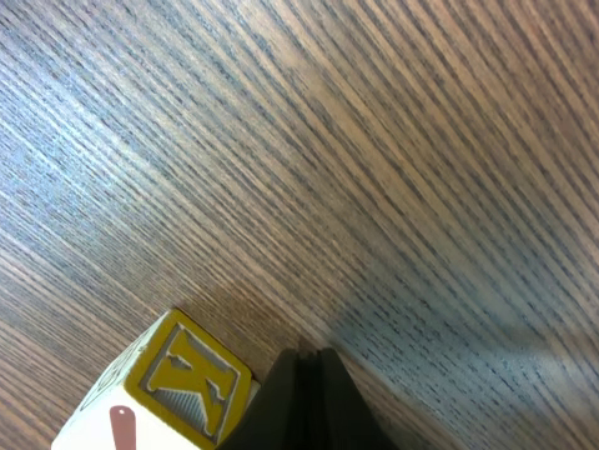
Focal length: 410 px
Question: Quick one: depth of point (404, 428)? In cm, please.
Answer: The camera is 11.8 centimeters from point (404, 428).

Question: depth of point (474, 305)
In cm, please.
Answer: I'd estimate 10.1 centimeters.

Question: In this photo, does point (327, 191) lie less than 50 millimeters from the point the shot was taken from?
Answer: no

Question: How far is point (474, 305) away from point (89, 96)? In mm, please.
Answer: The distance is about 104 millimeters.

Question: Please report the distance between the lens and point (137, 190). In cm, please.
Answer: It's about 9.9 centimeters away.

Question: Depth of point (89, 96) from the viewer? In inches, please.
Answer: 3.6 inches from the camera.

